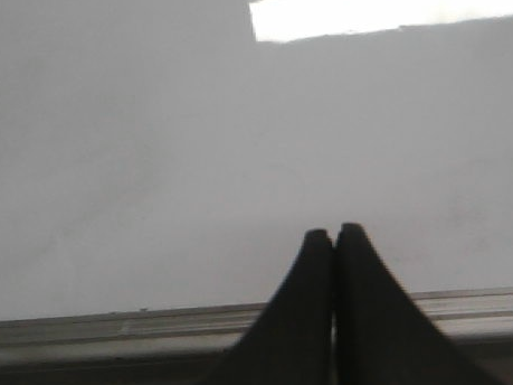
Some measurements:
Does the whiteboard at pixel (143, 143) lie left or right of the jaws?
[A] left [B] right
[A] left
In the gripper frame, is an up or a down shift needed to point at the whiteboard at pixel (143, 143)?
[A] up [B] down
[B] down
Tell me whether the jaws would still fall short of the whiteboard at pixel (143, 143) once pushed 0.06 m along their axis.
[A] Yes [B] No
[A] Yes
